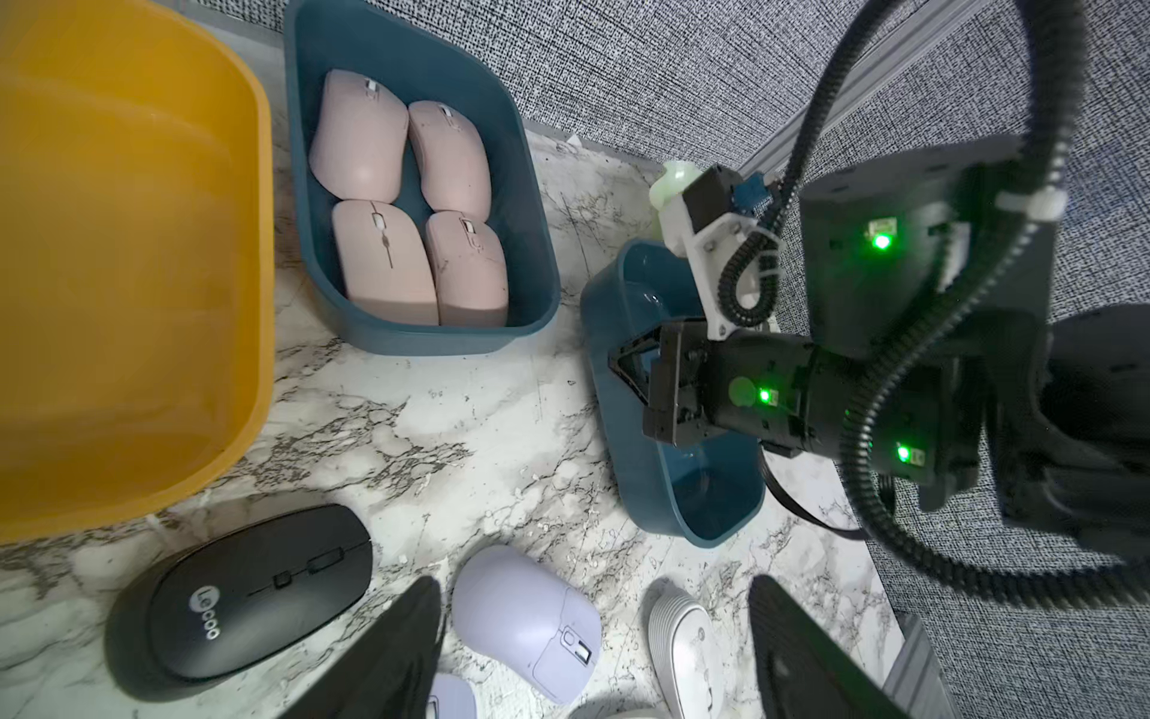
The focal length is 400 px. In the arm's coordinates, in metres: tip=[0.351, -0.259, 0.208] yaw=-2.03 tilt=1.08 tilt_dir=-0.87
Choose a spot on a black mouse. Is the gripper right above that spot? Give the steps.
Black mouse: at (240, 601)
Where the gripper would land: (393, 589)
Gap right in the picture ≈ -0.068 m
Gap up in the picture ≈ -0.004 m
Picture right, in the arm's axes = (cos(yaw), sin(yaw)) = (cos(-2.03), sin(-2.03)) = (-0.443, -0.896)
Picture up, in the arm's axes = (-sin(yaw), cos(yaw)) = (0.896, -0.443)
Move = gap right × picture right + gap up × picture up = -0.068 × (-0.443, -0.896) + (-0.004) × (0.896, -0.443) = (0.027, 0.063) m
Target = tip + move = (0.351, -0.259) + (0.027, 0.063) = (0.378, -0.196) m
Length of the move = √(0.027² + 0.063²) = 0.069 m
Lined up (within 0.02 m)? 0.069 ≥ 0.02, so no
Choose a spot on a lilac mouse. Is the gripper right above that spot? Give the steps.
Lilac mouse: at (529, 619)
Where the gripper would land: (393, 589)
Gap right in the picture ≈ 0.071 m
Gap up in the picture ≈ -0.014 m
Picture right, in the arm's axes = (cos(yaw), sin(yaw)) = (cos(-2.03), sin(-2.03)) = (-0.443, -0.896)
Picture up, in the arm's axes = (-sin(yaw), cos(yaw)) = (0.896, -0.443)
Move = gap right × picture right + gap up × picture up = 0.071 × (-0.443, -0.896) + (-0.014) × (0.896, -0.443) = (-0.044, -0.057) m
Target = tip + move = (0.351, -0.259) + (-0.044, -0.057) = (0.307, -0.316) m
Length of the move = √((-0.044)² + (-0.057)²) = 0.072 m
Lined up (within 0.02 m)? 0.072 ≥ 0.02, so no
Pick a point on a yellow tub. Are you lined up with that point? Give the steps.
Yellow tub: at (124, 249)
Where the gripper would land: (393, 589)
Gap right in the picture ≈ -0.163 m
Gap up in the picture ≈ 0.149 m
Picture right, in the arm's axes = (cos(yaw), sin(yaw)) = (cos(-2.03), sin(-2.03)) = (-0.443, -0.896)
Picture up, in the arm's axes = (-sin(yaw), cos(yaw)) = (0.896, -0.443)
Move = gap right × picture right + gap up × picture up = -0.163 × (-0.443, -0.896) + 0.149 × (0.896, -0.443) = (0.206, 0.080) m
Target = tip + move = (0.351, -0.259) + (0.206, 0.080) = (0.557, -0.179) m
Length of the move = √(0.206² + 0.080²) = 0.221 m
Lined up (within 0.02 m)? 0.221 ≥ 0.02, so no
